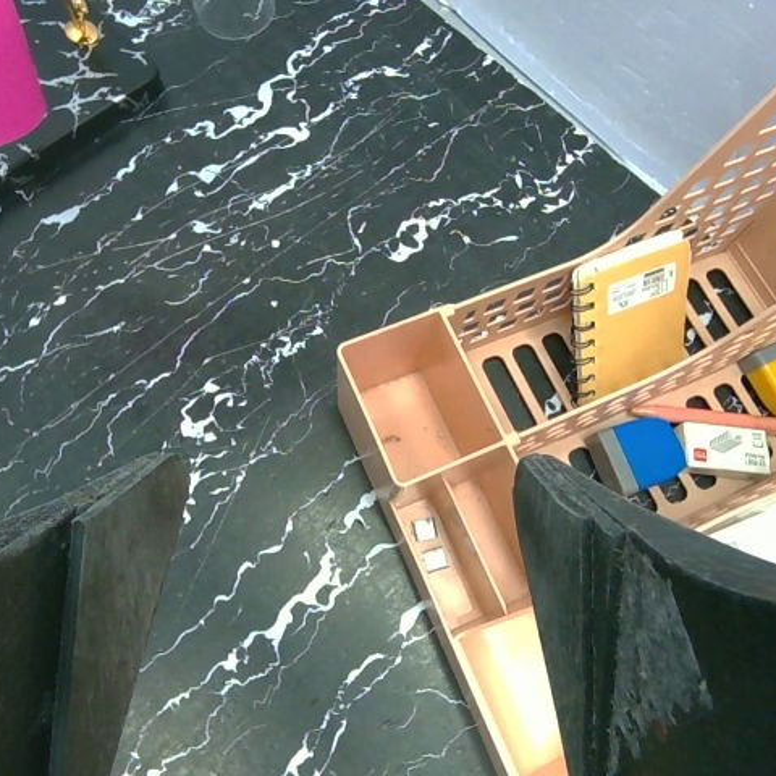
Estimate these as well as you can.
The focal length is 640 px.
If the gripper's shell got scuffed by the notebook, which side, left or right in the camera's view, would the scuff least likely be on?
left

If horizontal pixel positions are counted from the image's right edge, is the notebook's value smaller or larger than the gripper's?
smaller

